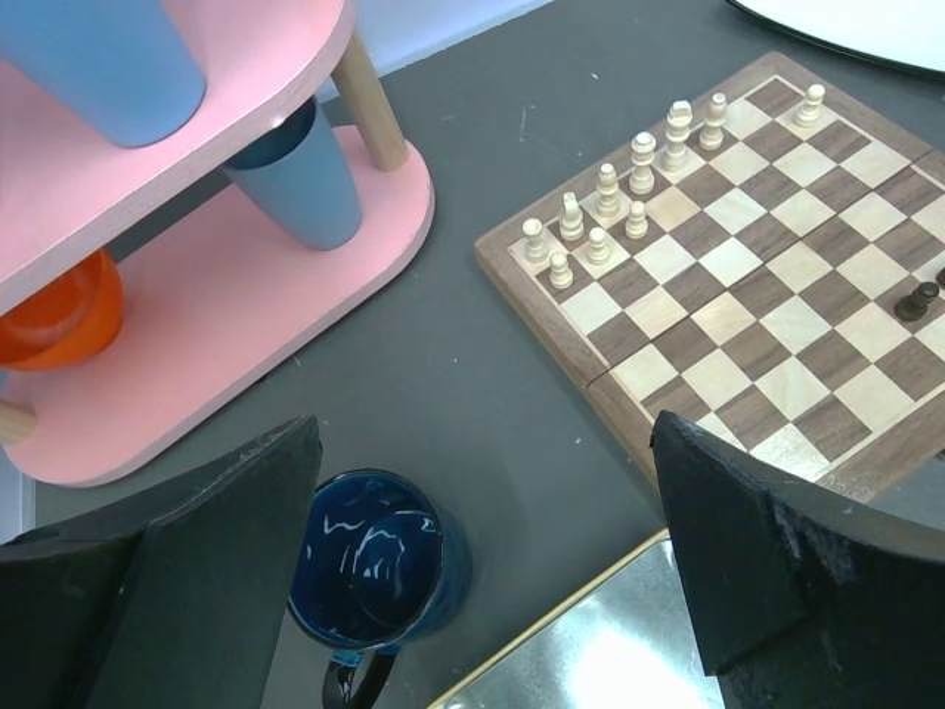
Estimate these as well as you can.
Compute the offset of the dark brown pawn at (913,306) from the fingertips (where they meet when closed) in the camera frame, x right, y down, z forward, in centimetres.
(25.2, -4.8, 18.3)
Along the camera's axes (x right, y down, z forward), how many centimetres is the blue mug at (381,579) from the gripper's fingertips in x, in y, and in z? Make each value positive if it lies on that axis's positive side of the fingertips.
(-6.2, 12.0, 20.8)
